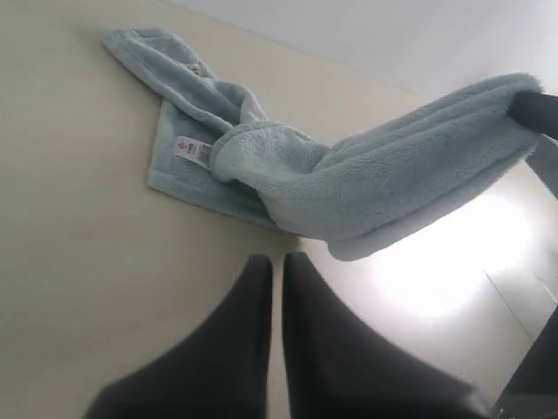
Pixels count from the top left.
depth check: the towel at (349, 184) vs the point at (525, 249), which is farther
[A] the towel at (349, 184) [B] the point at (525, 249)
B
